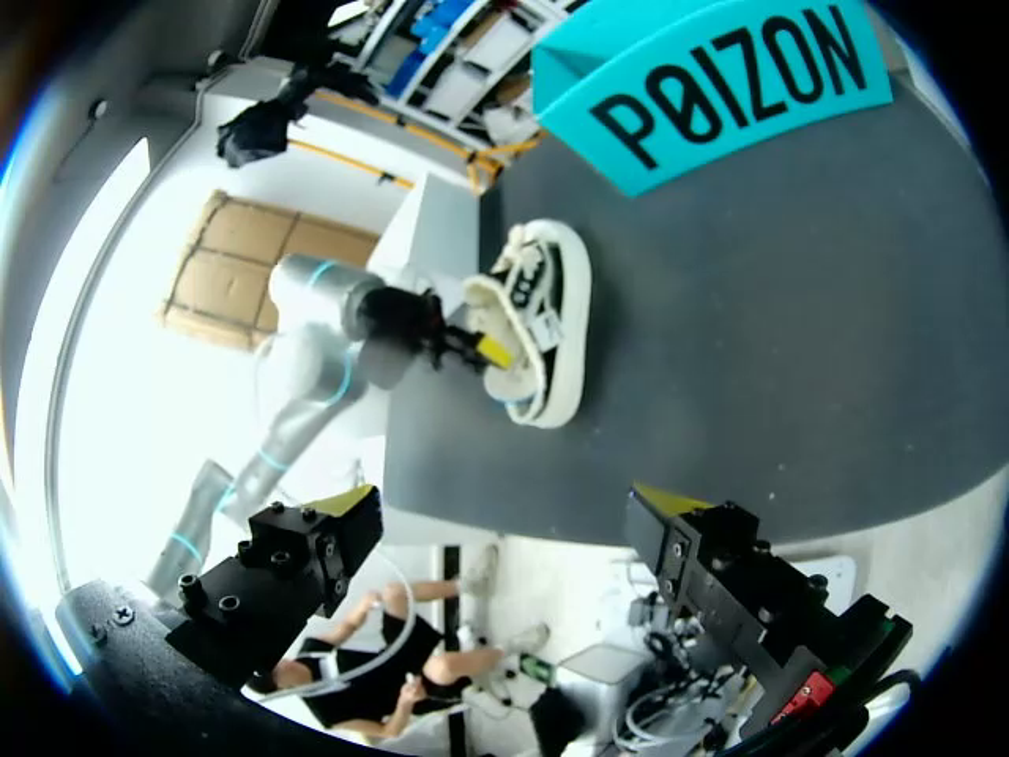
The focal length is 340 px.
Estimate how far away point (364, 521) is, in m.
0.093
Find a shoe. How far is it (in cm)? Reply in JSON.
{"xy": [530, 303], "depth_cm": 33.0}
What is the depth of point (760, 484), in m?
0.178
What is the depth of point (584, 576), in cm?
104.9
